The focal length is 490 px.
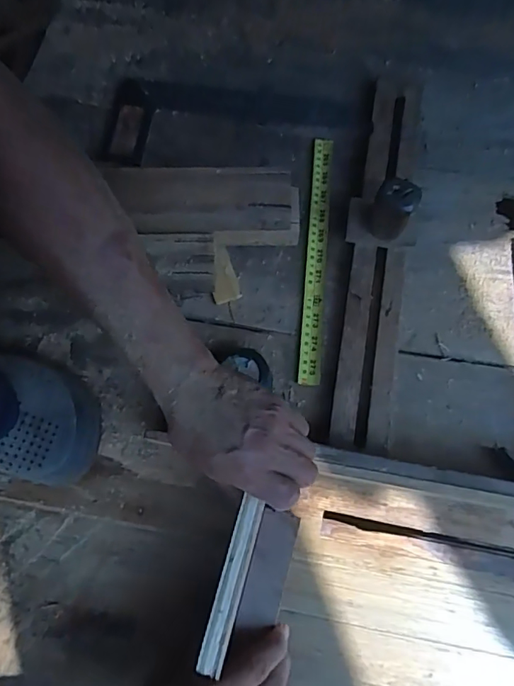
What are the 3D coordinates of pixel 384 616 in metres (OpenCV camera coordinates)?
(0.115, 0.245, 0.437)

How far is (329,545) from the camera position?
1.497 ft

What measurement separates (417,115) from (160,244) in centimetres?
36.9

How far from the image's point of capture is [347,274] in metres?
0.534

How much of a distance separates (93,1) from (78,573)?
75.1cm

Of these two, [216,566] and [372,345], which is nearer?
[216,566]

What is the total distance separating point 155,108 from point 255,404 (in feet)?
1.420

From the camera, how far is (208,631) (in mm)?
354

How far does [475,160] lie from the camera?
0.587 meters

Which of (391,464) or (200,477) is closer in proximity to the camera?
(391,464)

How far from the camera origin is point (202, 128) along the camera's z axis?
0.616 m

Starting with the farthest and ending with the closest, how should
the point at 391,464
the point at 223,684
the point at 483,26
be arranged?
the point at 483,26
the point at 391,464
the point at 223,684

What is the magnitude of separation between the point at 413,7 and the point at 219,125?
12.20 inches

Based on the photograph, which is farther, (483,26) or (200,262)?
(483,26)

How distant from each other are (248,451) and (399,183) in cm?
30.1

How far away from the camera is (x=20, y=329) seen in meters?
0.530

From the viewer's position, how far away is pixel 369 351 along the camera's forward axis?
50.2 centimetres

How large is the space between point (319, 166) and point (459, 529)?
42.7 centimetres

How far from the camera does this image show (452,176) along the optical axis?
57.7 cm

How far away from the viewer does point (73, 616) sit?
0.436 meters

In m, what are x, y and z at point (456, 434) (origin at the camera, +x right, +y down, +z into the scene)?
(0.197, 0.090, 0.481)

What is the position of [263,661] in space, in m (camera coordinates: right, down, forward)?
(0.004, 0.234, 0.359)

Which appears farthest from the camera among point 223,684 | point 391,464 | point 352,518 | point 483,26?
point 483,26
